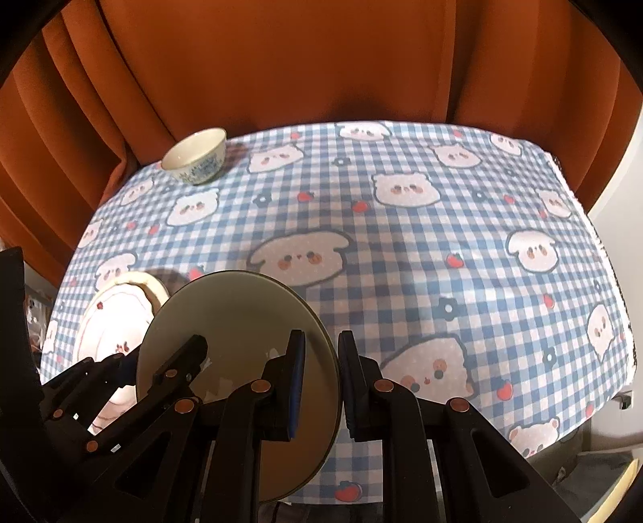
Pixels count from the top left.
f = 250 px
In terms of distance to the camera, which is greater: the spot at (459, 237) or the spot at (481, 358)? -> the spot at (459, 237)
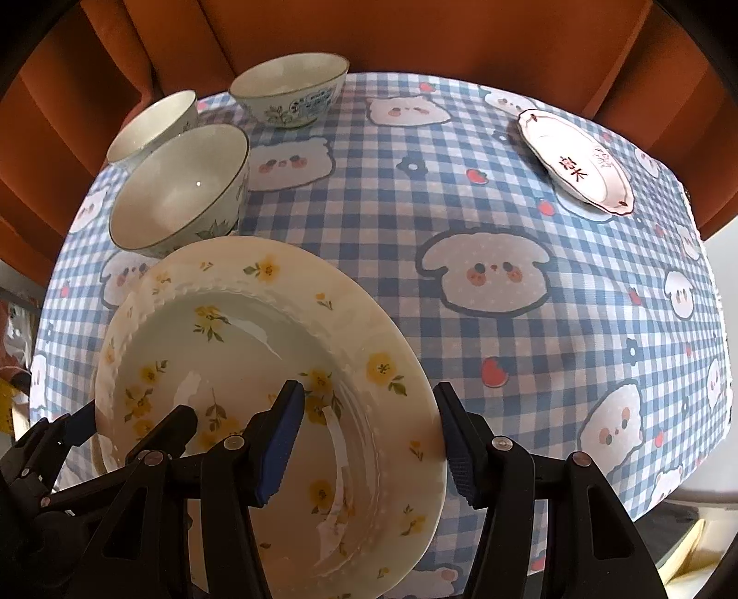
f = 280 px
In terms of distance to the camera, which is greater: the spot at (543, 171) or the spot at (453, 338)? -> the spot at (543, 171)
